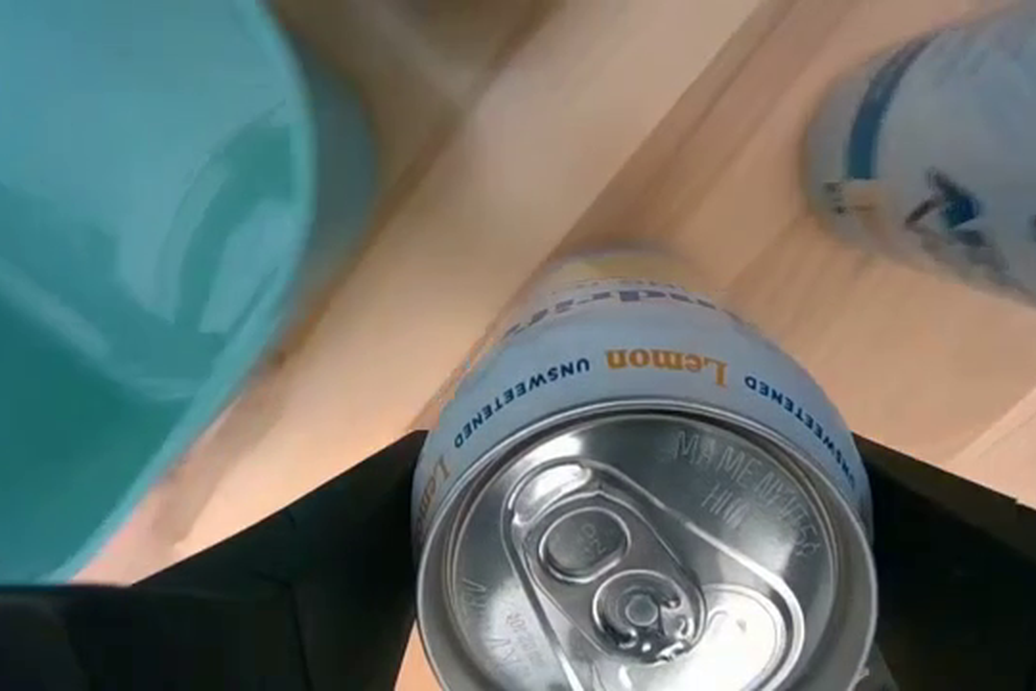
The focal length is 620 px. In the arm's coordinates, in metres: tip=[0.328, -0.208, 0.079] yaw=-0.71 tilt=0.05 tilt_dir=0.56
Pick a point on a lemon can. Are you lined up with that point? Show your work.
Lemon can: pixel (643, 519)
Going straight down, the gripper lands at: (624, 460)
Offset right in the picture ≈ -0.001 m
Offset up in the picture ≈ 0.009 m (as if seen from straight overhead; perspective puts the point's pixel below the landing spot)
Picture right, in the arm's axes = (cos(yaw), sin(yaw)) = (cos(-0.71), sin(-0.71)) = (0.758, -0.652)
Picture up, in the arm's axes = (-sin(yaw), cos(yaw)) = (0.652, 0.758)
Move = offset right × picture right + offset up × picture up = -0.001 × (0.758, -0.652) + 0.009 × (0.652, 0.758) = (0.005, 0.007) m
New position = tip + move = (0.328, -0.208) + (0.005, 0.007) = (0.333, -0.201) m
Distance to move = √(0.005² + 0.007²) = 0.009 m
Lined up (within 0.02 m)? 0.009 < 0.02, so yes
